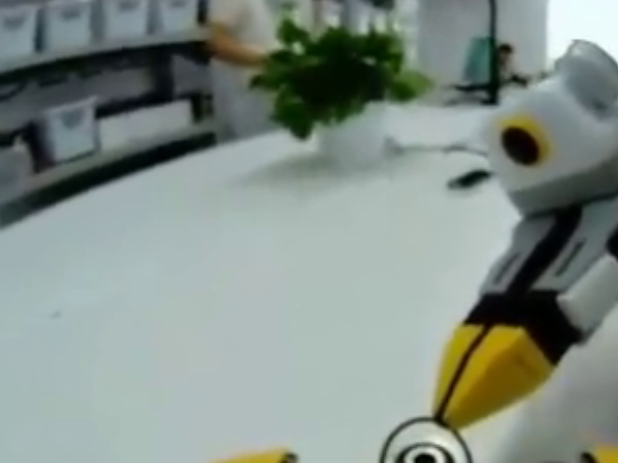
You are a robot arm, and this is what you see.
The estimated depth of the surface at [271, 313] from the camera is 394mm.
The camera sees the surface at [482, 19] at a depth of 4458mm.
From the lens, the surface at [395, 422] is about 247mm away.
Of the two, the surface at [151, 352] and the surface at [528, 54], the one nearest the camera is the surface at [151, 352].
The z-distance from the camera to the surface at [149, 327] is 398mm.
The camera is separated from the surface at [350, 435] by 244mm.
